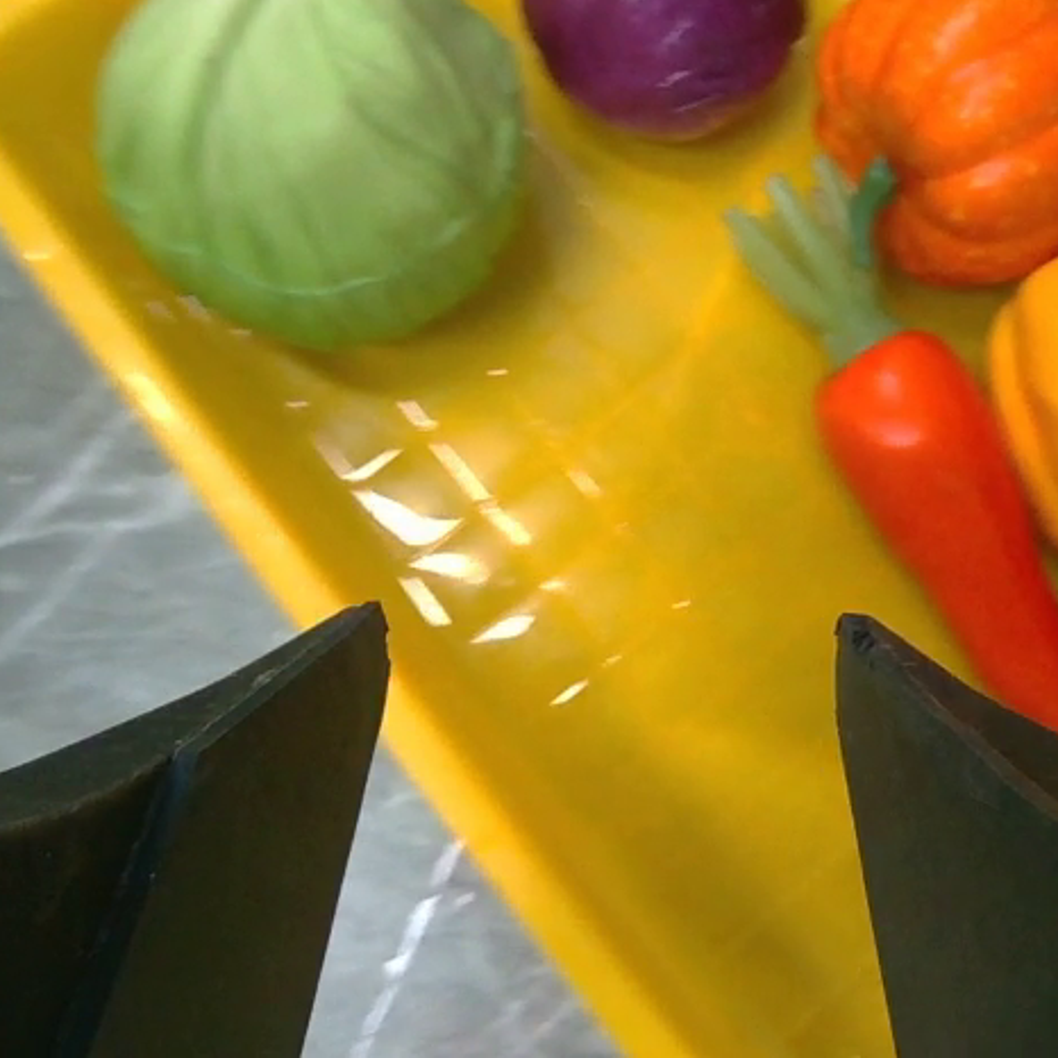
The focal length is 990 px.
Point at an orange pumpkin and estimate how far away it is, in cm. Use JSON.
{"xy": [968, 116], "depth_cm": 21.7}
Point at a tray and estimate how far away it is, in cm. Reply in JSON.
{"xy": [571, 536], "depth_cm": 27.8}
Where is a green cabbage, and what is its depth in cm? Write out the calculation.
Location: (309, 146)
Opposite edges: (96, 160), (523, 160)
Apparent span = 523 - 96 = 427 px
Actual span ≈ 9.5 cm
Distance from the camera = focal length × actual span / apparent span = 990 × 9.5 / 427 = 22.0 cm
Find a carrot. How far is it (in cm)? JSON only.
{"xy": [945, 502], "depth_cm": 25.0}
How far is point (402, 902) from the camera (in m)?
0.266
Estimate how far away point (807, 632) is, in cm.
27.7
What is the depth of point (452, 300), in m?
0.244
